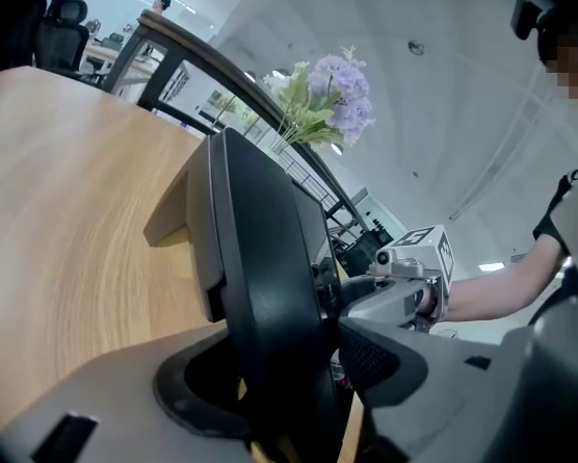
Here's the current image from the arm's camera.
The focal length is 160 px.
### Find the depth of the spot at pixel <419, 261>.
The depth is 0.146 meters.

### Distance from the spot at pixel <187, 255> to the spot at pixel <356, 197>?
It's about 7.117 meters.

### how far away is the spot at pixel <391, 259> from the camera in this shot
About 0.173 meters.

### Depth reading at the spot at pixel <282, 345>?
I'd estimate 0.075 meters.

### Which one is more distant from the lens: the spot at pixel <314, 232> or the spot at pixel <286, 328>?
The spot at pixel <314, 232> is the more distant one.

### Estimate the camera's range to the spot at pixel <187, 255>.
About 0.155 meters.

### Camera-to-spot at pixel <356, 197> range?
Roughly 6.431 meters from the viewpoint.

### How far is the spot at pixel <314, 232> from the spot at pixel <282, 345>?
I'd say 0.095 meters.

